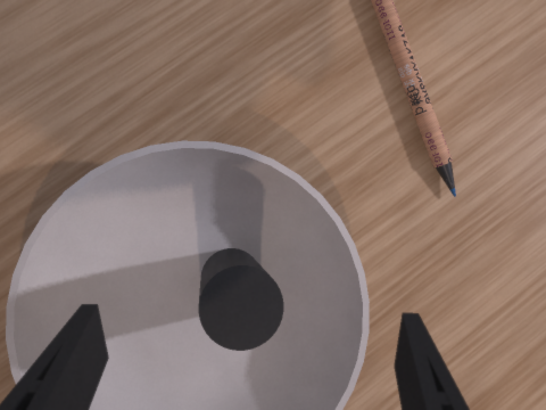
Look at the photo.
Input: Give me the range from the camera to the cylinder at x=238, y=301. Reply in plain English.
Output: 18.4 cm, roughly.
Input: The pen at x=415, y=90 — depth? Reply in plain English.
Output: Somewhere near 26.6 cm.
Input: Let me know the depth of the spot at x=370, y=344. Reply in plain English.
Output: Looks like 27.3 cm.
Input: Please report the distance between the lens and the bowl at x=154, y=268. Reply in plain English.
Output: About 25.6 cm from the camera.
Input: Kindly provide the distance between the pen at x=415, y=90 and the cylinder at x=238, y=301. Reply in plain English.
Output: Close to 14.5 cm.
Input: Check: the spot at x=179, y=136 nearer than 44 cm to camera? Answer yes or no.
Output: Yes
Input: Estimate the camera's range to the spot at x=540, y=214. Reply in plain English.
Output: Looks like 28.4 cm.
